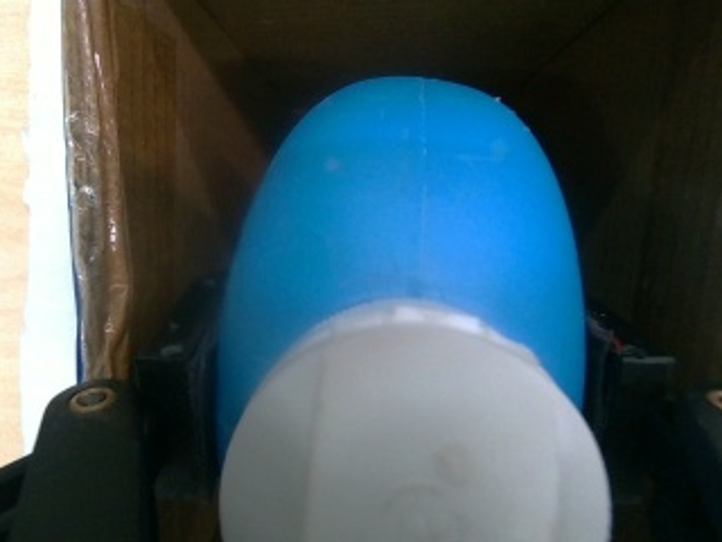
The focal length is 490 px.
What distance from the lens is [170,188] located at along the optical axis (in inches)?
3.52

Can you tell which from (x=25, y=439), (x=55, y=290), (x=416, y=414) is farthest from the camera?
(x=25, y=439)

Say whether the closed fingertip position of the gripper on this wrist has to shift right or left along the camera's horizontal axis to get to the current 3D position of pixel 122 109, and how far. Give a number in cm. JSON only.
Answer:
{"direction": "left", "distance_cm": 3.9}

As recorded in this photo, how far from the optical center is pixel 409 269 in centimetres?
6.6

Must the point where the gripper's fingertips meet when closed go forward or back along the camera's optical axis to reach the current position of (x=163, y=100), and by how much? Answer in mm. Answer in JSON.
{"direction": "back", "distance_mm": 25}

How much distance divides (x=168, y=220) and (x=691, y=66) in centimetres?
9.5

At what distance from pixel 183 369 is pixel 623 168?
8.4 centimetres

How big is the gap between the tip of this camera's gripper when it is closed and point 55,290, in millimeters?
210

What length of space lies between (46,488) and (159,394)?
1.9 centimetres

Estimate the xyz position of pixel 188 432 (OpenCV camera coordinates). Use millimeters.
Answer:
(-25, 23, 70)

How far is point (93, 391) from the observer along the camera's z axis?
6.5 cm

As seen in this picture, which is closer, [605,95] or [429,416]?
[429,416]

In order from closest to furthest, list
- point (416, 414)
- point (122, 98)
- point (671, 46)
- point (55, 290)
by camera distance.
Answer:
point (416, 414), point (122, 98), point (671, 46), point (55, 290)

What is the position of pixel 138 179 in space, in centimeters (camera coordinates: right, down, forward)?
(-3.8, -1.5, 8.0)

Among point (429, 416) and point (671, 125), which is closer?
point (429, 416)

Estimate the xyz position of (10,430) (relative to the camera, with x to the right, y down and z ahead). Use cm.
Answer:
(-20.7, 9.4, 27.4)

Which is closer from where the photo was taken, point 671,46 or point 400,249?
point 400,249

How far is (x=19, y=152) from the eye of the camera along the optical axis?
0.833ft

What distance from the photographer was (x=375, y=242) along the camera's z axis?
6.7 centimetres

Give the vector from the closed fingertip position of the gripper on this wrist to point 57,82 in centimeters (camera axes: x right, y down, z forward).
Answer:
(-15.4, -10.2, 12.1)

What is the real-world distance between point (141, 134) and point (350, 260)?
44mm

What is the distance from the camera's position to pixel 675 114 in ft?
0.28

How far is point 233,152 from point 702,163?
9.6cm

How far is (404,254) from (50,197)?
24.3 centimetres

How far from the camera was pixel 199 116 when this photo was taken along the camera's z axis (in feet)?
0.30

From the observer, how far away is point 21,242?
0.853ft

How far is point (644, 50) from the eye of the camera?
89 millimetres
